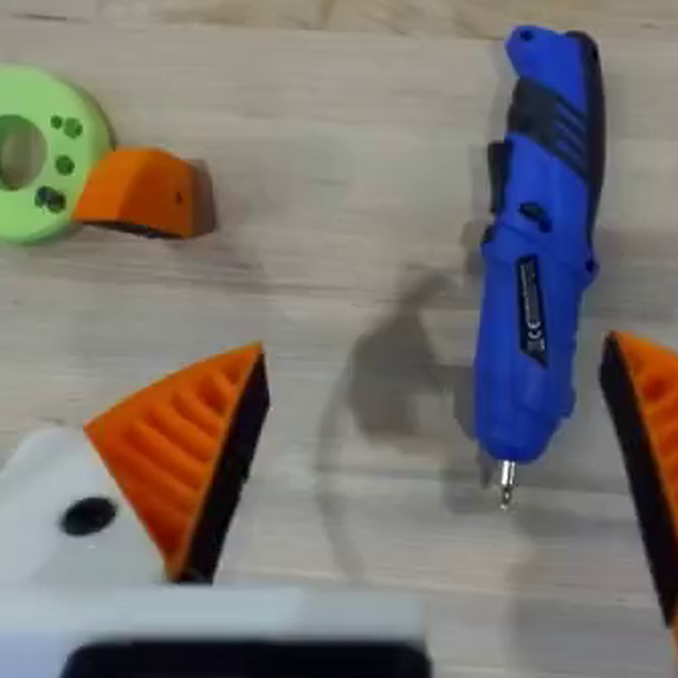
breadth of the screwdriver (cm)	5
true length of the screwdriver (cm)	20
